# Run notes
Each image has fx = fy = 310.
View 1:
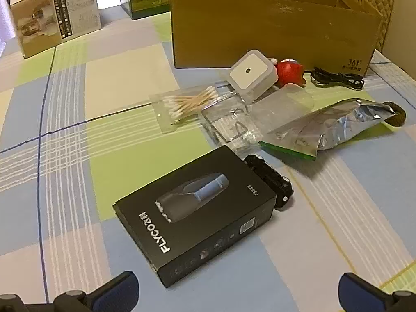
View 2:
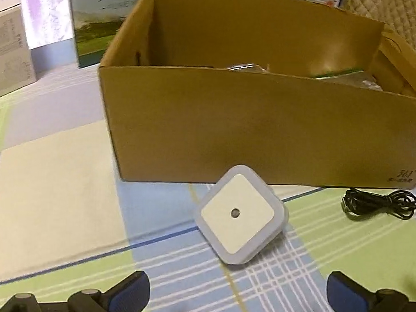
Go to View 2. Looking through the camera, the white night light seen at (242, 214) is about 9.5 in away.
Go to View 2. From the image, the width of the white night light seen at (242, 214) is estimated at 2.7 in.
